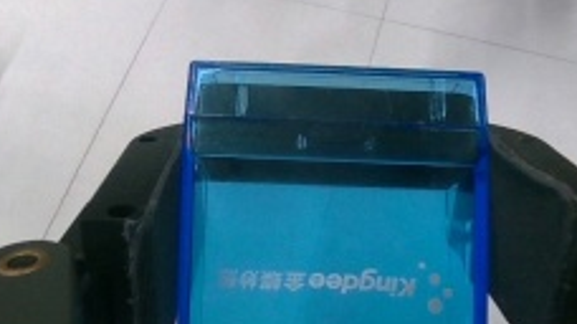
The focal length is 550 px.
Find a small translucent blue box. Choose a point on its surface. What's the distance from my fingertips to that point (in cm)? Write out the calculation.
Where the fingertips would meet: at (318, 191), depth ≈ 10.8 cm
Small translucent blue box: at (332, 272), depth ≈ 8.1 cm
Ahead = object depth - fingertip depth = 8.1 - 10.8 = -2.7 cm
Right of the fingertips ≈ 0.1 cm
Down from the fingertips ≈ 1.3 cm
Total distance = √(ahead² + right² + down²) = √((-2.7)² + 0.1² + 1.3²) = 3.0 cm
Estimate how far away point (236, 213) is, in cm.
8.3
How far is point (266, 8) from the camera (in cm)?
23.5
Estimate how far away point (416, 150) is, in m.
0.085
